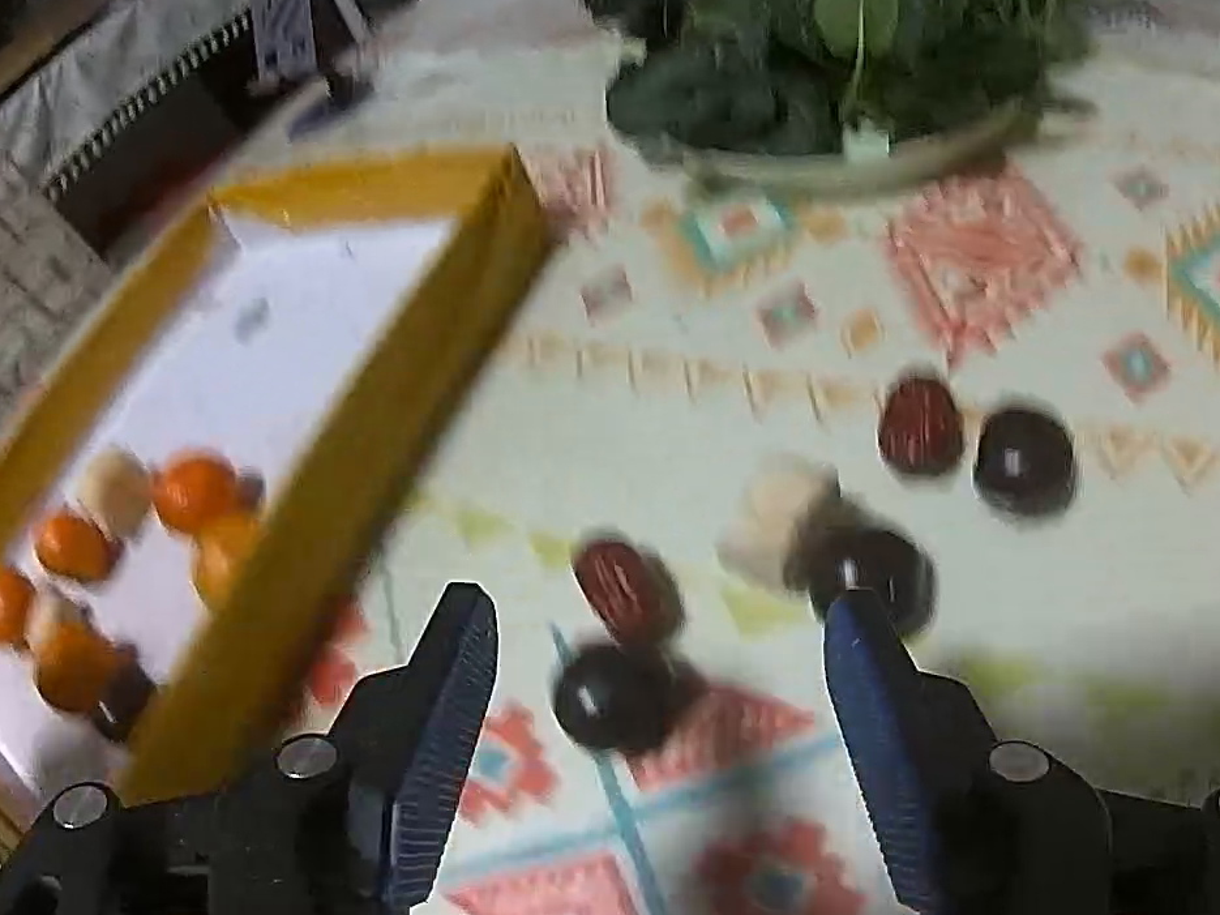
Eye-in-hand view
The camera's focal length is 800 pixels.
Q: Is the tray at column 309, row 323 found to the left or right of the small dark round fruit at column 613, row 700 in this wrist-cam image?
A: left
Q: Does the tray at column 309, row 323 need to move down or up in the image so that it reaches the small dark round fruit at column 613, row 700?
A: down
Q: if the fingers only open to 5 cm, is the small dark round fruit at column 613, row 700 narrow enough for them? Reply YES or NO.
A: YES
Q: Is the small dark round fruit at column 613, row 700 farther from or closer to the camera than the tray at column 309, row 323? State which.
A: closer
